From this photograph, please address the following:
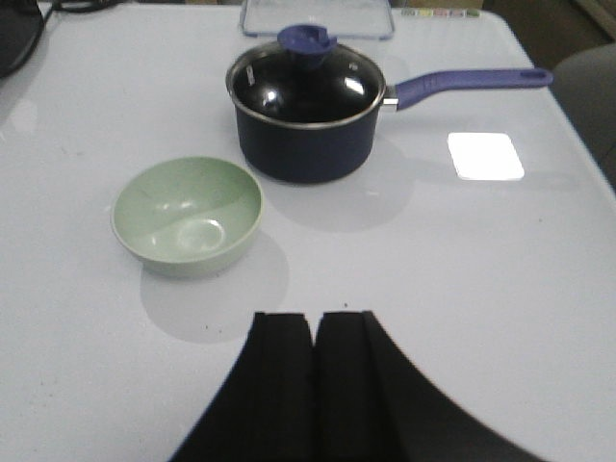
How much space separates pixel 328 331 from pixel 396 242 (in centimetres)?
38.9

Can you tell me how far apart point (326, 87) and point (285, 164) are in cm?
9.1

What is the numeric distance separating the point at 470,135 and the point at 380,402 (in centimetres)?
57.3

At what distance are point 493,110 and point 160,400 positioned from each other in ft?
1.766

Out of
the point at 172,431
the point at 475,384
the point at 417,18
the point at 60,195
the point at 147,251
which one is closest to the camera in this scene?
the point at 172,431

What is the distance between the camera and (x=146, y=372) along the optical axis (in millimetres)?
388

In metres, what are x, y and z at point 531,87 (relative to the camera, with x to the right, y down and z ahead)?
(0.244, -0.143, 0.514)

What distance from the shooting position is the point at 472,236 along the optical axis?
494 millimetres

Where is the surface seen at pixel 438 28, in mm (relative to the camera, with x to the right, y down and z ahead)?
(222, -318, 792)

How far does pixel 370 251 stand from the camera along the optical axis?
0.477 metres

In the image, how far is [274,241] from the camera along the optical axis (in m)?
0.482

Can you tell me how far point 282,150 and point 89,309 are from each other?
0.779ft

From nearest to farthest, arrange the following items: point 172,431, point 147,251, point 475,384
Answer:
point 172,431, point 475,384, point 147,251

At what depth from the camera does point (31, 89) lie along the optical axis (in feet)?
2.091

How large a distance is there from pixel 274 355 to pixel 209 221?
413mm

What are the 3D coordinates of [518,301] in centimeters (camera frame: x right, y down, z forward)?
(19.8, 7.6, 44.3)

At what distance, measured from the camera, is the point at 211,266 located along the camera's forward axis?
0.412 m

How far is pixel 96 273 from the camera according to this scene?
0.450 meters

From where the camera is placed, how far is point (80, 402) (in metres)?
0.370

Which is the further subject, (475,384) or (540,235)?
(540,235)

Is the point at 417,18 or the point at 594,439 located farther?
the point at 417,18

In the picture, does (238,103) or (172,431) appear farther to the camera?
(238,103)

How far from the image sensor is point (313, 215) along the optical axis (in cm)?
50.7
